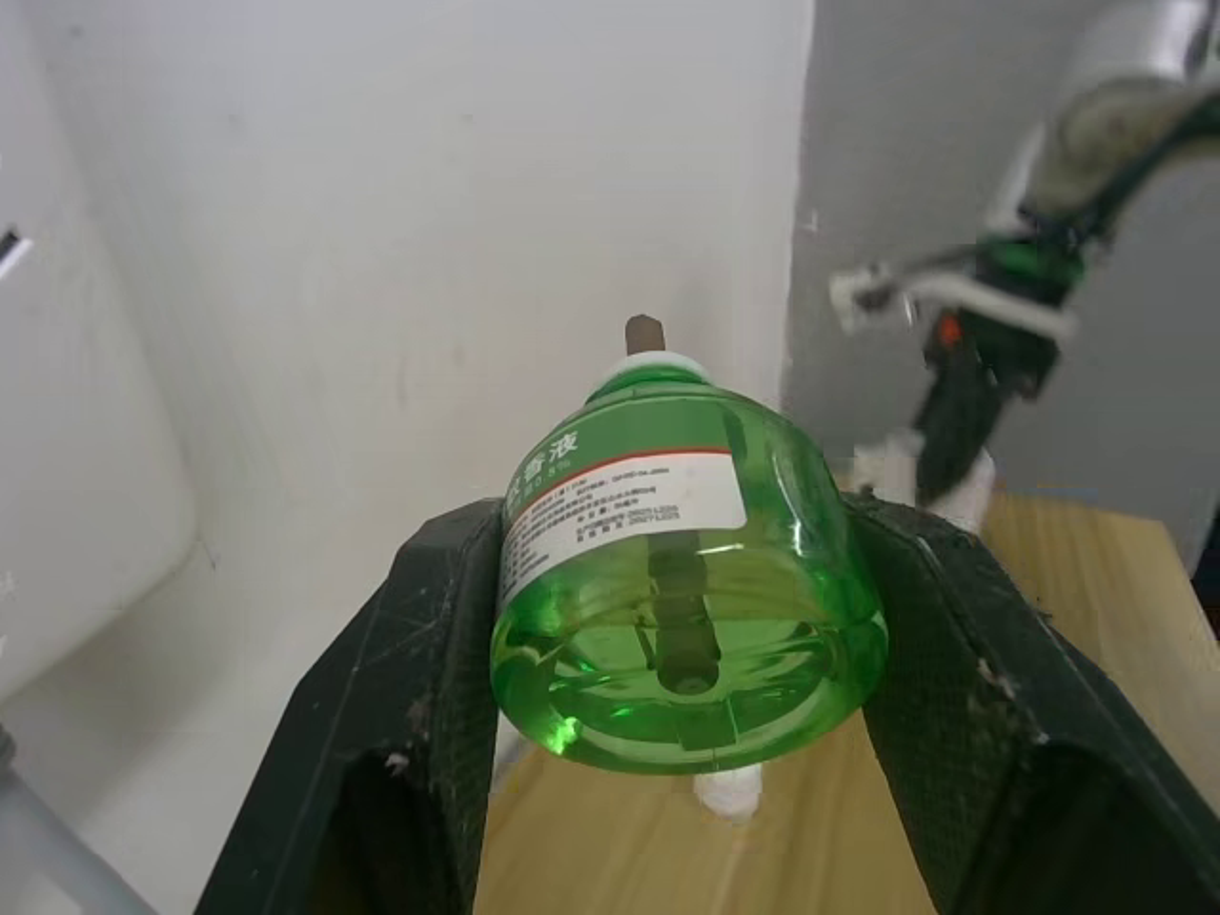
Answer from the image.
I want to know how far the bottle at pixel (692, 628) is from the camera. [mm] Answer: That's 72 mm.
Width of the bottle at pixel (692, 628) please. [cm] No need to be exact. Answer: I'd put it at 5 cm.
